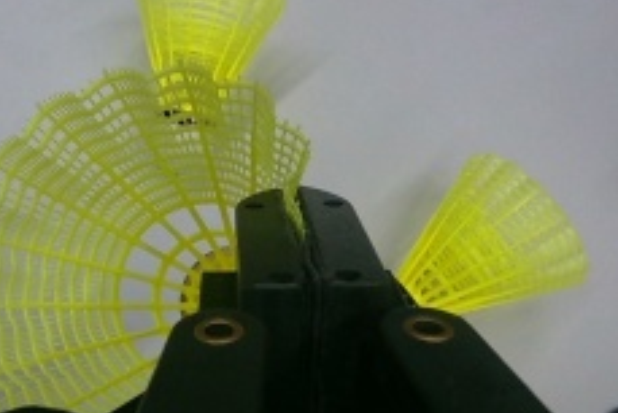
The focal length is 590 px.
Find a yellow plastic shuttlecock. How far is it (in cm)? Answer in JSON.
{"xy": [497, 255], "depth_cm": 21.2}
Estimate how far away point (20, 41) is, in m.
0.27
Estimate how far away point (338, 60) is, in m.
0.28
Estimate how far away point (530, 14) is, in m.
0.30
